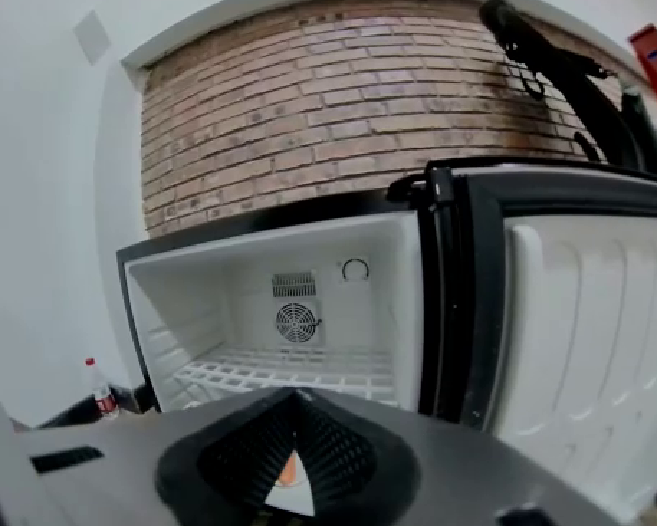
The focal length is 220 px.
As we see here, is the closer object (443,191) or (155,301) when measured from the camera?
(443,191)

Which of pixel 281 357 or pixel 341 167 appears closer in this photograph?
pixel 281 357

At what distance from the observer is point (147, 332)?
10.02 inches

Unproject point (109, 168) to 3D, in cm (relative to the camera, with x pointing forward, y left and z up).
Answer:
(50.2, 74.0, 34.8)

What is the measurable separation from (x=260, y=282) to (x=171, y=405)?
287 mm

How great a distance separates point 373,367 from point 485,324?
228 mm

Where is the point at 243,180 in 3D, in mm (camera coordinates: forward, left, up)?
(606, 251, 255)

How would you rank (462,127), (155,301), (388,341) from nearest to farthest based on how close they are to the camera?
1. (155,301)
2. (388,341)
3. (462,127)

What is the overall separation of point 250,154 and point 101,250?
0.571 meters

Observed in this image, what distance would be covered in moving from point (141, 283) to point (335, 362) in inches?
13.25

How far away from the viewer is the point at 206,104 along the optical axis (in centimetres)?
60.3

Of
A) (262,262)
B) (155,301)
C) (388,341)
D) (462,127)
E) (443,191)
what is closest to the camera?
(443,191)

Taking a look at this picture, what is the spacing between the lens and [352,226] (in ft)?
0.570

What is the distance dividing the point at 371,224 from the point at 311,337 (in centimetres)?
29.4

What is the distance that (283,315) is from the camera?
0.412 meters

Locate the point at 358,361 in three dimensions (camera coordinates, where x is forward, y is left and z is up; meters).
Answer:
(0.339, -0.052, -0.161)

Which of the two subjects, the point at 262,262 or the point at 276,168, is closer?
the point at 262,262

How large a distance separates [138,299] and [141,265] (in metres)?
0.057

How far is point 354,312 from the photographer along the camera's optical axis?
387 millimetres

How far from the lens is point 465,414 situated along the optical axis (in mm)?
125

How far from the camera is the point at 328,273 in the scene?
0.394m

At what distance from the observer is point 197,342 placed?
1.163 feet

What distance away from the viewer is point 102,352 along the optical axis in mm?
455
